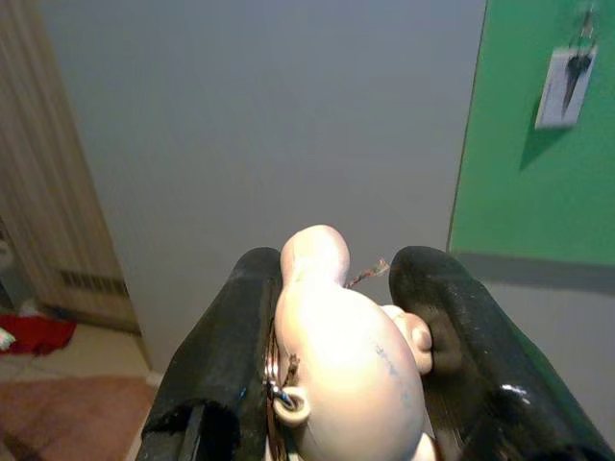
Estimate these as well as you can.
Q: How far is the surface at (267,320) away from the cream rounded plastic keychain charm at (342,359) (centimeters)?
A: 1.6 centimeters.
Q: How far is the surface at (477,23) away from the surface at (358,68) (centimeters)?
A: 14.0 centimeters.
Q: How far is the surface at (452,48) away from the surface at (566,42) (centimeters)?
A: 11.5 centimeters.
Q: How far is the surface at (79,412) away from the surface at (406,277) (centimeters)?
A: 112.7 centimeters.
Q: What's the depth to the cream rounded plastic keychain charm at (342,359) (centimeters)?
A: 6.0 centimeters.
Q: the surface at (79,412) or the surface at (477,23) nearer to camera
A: The surface at (477,23).
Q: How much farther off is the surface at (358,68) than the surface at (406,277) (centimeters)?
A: 39.9 centimeters.
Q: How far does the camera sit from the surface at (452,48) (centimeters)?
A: 45.0 centimeters.
